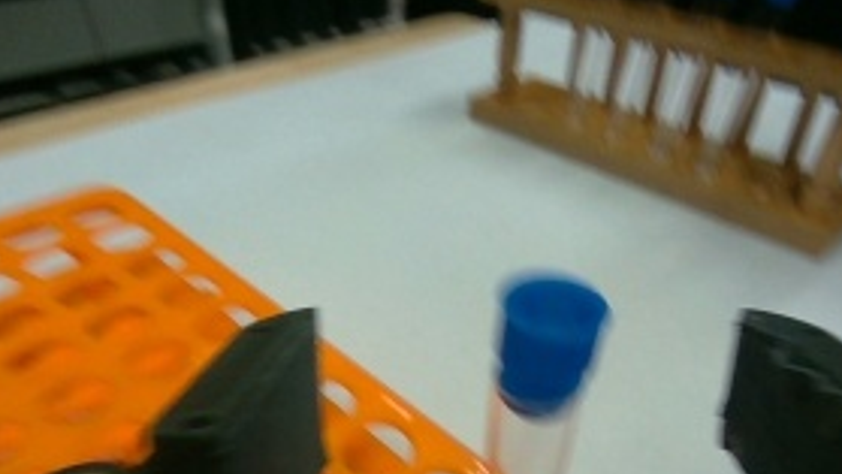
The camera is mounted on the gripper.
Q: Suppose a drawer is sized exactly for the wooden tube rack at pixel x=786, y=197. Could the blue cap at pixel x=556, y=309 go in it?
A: Yes
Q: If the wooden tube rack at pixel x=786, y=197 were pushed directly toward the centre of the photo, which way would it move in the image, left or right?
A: Left
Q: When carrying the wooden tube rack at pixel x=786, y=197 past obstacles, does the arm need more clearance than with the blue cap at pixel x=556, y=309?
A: Yes
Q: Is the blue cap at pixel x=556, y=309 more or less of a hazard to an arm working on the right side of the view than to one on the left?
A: More
